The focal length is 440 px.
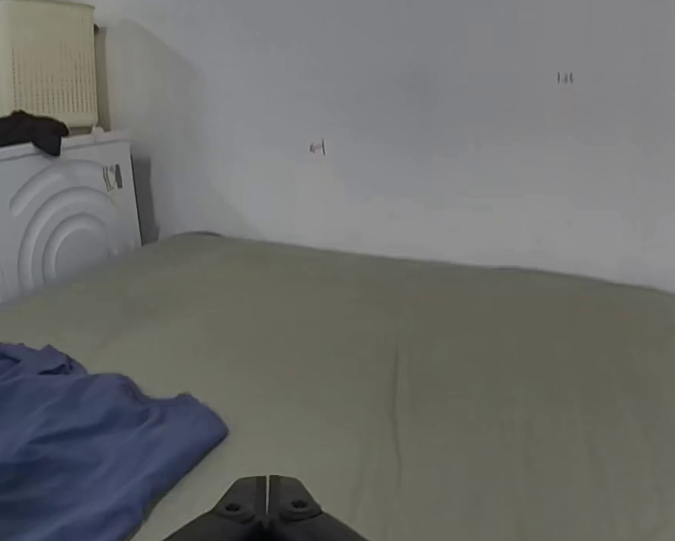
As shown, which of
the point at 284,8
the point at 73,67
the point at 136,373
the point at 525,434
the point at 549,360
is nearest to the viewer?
the point at 525,434

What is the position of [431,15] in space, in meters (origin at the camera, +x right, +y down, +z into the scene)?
(0.251, -0.631, 0.975)

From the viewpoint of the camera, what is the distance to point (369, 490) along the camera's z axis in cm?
35.9

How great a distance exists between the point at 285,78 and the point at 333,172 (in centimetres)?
29.9

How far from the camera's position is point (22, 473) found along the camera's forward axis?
317mm

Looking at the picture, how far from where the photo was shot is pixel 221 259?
1.018 meters

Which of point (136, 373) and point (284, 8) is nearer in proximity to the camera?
point (136, 373)

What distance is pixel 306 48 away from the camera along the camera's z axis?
1108 millimetres

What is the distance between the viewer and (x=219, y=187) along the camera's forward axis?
52.33 inches

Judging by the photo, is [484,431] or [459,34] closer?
[484,431]

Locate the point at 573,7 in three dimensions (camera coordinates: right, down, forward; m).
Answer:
(0.582, -0.622, 0.848)

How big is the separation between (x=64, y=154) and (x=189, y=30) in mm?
559

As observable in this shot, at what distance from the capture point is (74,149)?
3.411 feet

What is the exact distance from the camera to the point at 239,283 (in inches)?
33.84

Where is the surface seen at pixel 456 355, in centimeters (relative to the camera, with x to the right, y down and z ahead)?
(16.7, 11.5, 59.5)

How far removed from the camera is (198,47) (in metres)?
1.213

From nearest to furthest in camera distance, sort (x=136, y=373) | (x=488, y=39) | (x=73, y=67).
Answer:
(x=136, y=373)
(x=488, y=39)
(x=73, y=67)

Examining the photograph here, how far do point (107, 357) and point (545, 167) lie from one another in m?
1.009

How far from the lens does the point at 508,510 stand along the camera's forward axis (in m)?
0.331

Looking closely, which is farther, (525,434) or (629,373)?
(629,373)

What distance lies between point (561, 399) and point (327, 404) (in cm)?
28.7

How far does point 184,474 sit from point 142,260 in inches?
30.10

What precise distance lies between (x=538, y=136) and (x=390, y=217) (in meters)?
0.436
